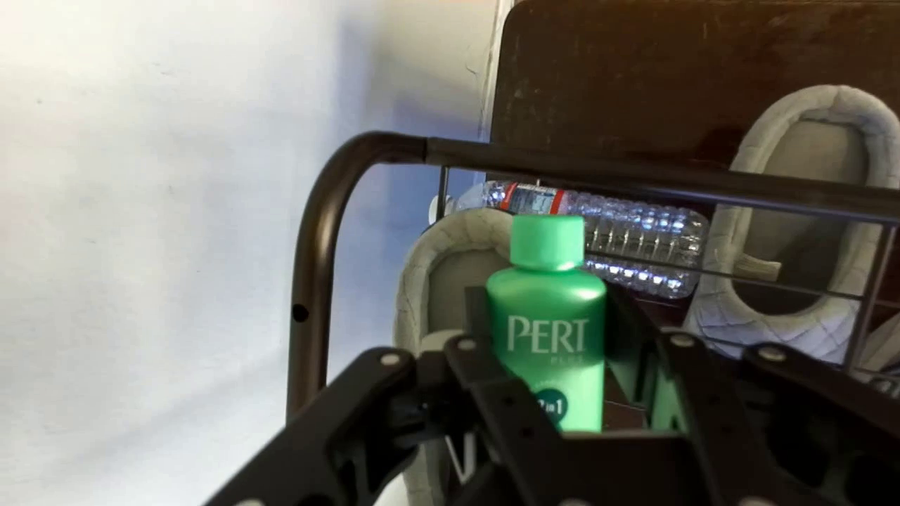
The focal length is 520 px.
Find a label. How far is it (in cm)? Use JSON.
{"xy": [529, 199], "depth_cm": 36.2}
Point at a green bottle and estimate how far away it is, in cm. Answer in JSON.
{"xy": [545, 296], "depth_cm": 15.2}
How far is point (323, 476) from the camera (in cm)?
8.4
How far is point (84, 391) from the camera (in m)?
0.441
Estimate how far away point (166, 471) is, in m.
0.546
